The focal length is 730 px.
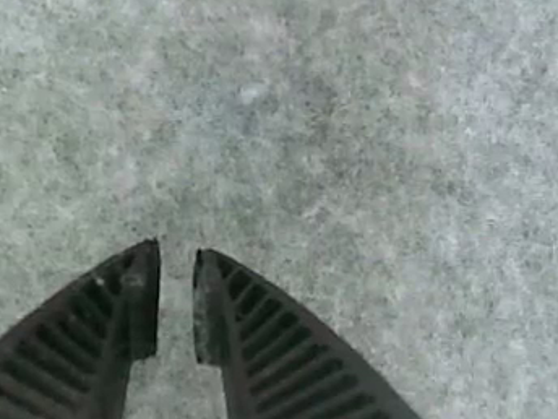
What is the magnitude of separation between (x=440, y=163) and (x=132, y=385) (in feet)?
0.270

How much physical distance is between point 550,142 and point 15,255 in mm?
124

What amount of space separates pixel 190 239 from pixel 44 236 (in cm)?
2.8

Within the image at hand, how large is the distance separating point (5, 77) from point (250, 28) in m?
0.050

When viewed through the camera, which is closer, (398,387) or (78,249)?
(78,249)

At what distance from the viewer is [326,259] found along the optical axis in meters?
0.156

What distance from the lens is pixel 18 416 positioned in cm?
8.6

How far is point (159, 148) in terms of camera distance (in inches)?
5.63

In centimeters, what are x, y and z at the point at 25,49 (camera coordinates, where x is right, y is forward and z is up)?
(-4.8, 13.5, 3.0)

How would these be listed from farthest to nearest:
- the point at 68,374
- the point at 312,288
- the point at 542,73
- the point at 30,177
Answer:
1. the point at 542,73
2. the point at 312,288
3. the point at 30,177
4. the point at 68,374

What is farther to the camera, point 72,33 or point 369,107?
point 369,107

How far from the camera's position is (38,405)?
8.9 cm

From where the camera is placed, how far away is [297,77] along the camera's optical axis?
0.506 ft

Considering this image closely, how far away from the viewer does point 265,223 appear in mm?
151

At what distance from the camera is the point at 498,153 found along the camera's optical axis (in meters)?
0.173

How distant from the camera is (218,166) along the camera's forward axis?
0.147 metres

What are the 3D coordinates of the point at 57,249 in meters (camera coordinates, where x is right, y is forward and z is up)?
(-0.041, 0.135, -0.007)

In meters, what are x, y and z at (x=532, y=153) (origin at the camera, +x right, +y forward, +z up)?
(0.060, 0.176, 0.013)

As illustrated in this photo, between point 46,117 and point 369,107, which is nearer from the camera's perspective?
point 46,117

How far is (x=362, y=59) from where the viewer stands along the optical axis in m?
0.160

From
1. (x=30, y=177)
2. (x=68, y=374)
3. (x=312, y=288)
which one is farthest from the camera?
(x=312, y=288)

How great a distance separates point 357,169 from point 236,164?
28 mm
